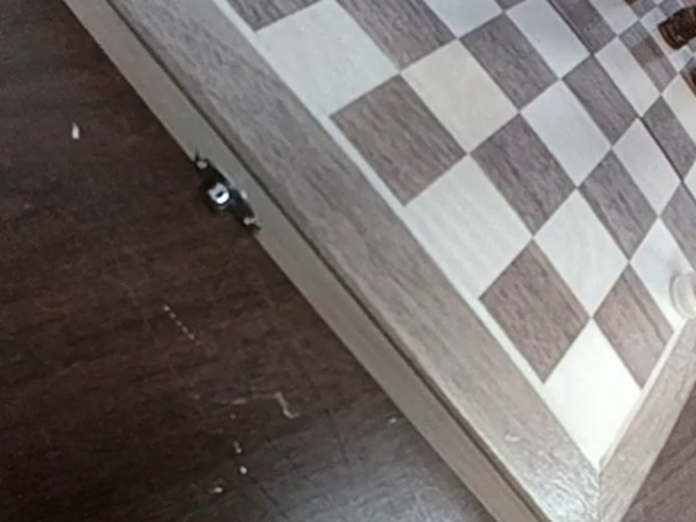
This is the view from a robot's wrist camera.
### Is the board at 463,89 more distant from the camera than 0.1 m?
yes

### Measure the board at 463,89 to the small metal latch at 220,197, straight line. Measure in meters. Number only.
0.079

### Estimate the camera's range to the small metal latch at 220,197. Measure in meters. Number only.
0.153

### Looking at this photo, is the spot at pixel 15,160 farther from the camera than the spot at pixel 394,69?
no

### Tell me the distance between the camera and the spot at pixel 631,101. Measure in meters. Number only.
0.212

